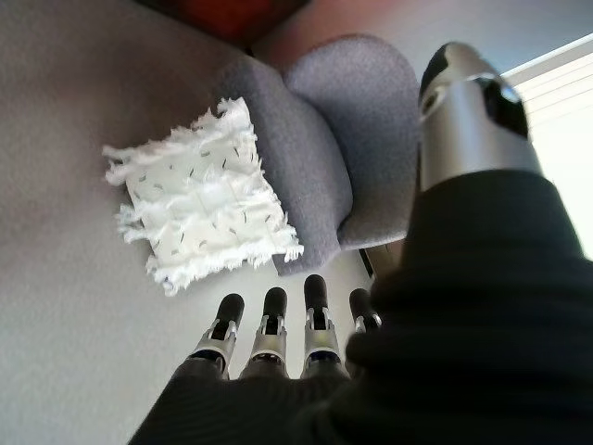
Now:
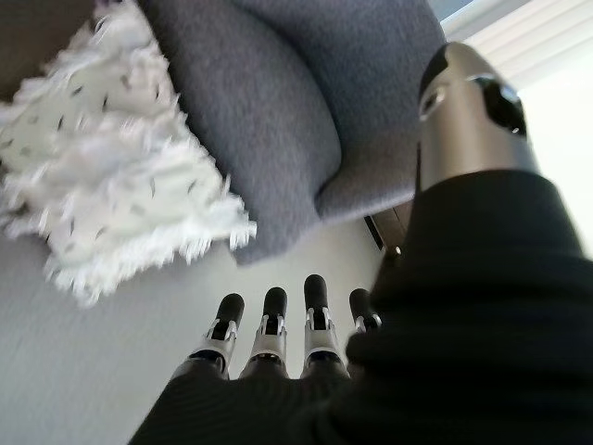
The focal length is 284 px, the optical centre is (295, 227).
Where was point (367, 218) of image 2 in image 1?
[362, 251]
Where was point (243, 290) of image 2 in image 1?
hidden
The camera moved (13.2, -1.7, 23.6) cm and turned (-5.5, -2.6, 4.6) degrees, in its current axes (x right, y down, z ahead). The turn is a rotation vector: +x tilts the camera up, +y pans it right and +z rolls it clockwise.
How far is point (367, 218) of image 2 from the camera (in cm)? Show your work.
Match in image 1: (362, 251)
Lens distortion: small
Without the rotation = (362, 251) rotated by (5.5, 2.6, -4.6) degrees = (376, 218)
Parallax in x = 376 - 367 = 9 px, too small to triangulate
Depth by eye ≈ 196.4 cm
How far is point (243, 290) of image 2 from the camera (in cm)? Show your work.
Match in image 1: hidden, so can't triangulate
Depth by eye ≈ 94.1 cm
